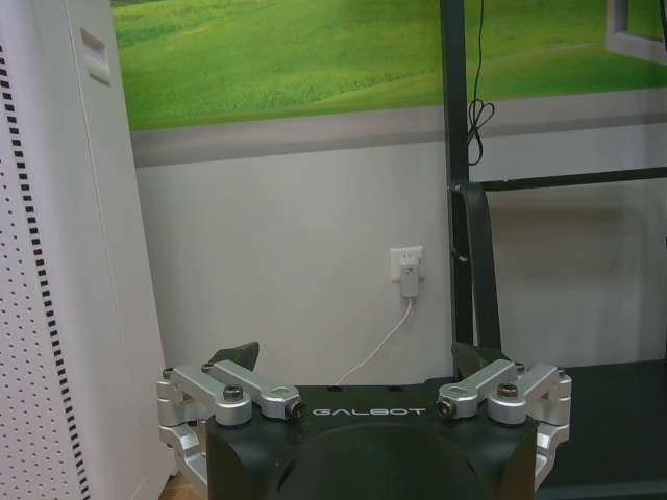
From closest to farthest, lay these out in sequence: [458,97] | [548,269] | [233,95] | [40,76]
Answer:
[40,76] → [458,97] → [233,95] → [548,269]

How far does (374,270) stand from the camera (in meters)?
1.047

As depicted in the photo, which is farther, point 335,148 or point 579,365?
point 579,365

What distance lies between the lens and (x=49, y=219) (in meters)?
0.532

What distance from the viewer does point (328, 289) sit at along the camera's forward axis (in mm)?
1050

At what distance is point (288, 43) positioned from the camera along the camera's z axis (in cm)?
95.2

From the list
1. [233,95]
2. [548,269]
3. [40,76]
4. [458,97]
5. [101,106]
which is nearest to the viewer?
[40,76]

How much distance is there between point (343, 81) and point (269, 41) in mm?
194

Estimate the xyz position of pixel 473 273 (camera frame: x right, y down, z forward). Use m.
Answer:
(0.265, 0.034, 0.787)

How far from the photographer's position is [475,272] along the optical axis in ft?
2.572

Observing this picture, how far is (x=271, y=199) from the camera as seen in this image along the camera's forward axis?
1.010 meters

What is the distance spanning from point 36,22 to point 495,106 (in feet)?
2.980

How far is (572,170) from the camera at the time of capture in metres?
1.018

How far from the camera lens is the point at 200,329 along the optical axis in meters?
1.058

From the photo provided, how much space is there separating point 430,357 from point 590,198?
57.6 centimetres

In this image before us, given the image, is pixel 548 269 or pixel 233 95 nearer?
pixel 233 95

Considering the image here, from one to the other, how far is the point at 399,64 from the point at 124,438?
948mm

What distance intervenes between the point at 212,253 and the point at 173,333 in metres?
0.236

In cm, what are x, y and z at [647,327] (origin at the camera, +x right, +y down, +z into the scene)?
(84.2, 19.4, 109.9)

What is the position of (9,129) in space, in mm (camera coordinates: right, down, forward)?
(-402, -156, 503)

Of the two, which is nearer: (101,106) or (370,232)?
(101,106)

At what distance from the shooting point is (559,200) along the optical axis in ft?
3.394

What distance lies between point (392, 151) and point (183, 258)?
581mm
